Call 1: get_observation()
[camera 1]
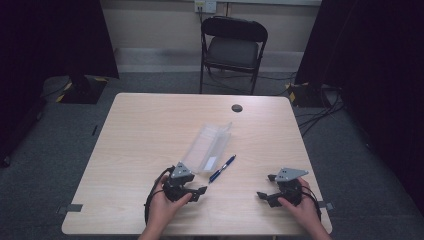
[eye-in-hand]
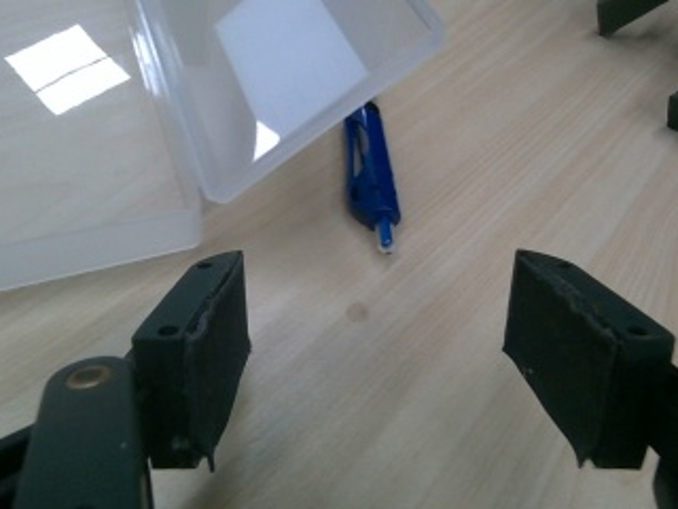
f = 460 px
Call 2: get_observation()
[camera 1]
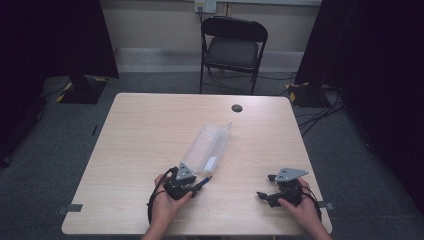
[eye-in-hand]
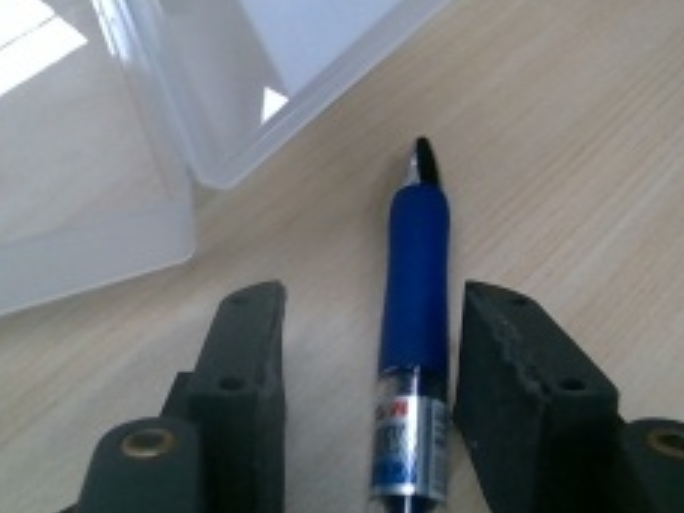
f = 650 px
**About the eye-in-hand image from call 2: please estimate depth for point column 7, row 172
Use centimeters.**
13.2

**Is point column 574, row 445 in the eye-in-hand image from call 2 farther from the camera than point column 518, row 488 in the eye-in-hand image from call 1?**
No.

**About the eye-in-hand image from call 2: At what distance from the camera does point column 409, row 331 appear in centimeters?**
9.7

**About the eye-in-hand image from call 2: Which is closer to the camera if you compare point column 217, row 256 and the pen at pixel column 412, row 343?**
pen at pixel column 412, row 343

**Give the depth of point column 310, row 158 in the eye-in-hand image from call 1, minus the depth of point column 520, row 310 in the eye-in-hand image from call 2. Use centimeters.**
7.5

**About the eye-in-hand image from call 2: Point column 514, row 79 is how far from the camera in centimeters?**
16.4

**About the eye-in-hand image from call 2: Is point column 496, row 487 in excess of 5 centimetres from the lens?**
Yes.

